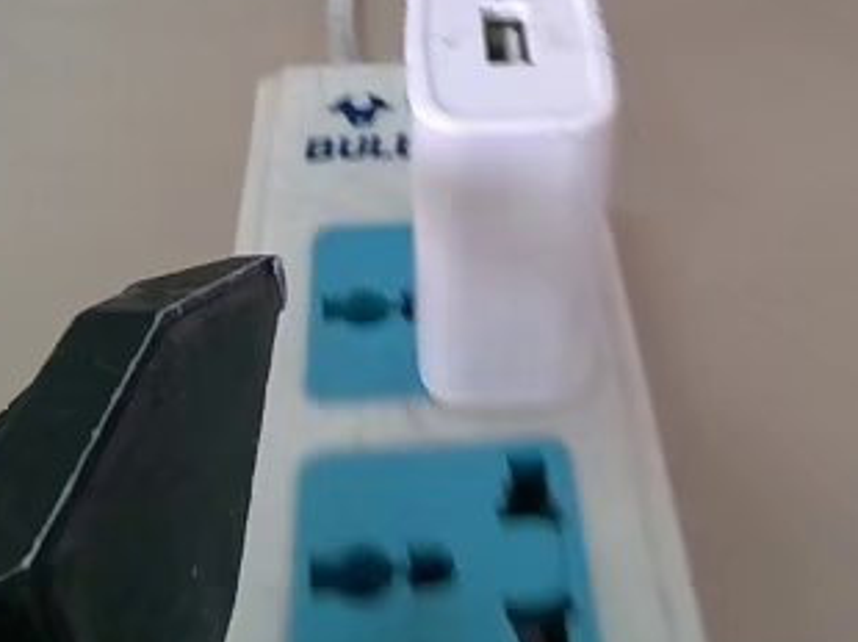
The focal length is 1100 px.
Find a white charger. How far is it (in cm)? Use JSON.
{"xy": [505, 37], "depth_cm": 15.2}
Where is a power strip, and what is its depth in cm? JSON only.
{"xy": [458, 574], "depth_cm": 14.5}
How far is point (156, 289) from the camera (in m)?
0.08
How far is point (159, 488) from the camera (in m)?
0.07
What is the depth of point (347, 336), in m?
0.17
